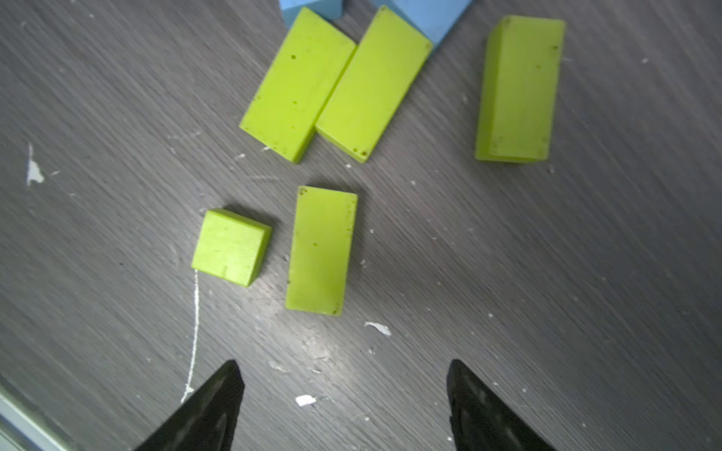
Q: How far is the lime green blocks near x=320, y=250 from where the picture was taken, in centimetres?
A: 12.7 cm
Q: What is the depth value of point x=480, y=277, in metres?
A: 0.142 m
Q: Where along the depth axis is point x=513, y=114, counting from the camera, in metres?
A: 0.120 m
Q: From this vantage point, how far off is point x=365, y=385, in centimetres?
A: 14.9 cm
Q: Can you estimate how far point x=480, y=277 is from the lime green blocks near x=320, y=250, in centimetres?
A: 9.1 cm
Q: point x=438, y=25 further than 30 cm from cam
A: no
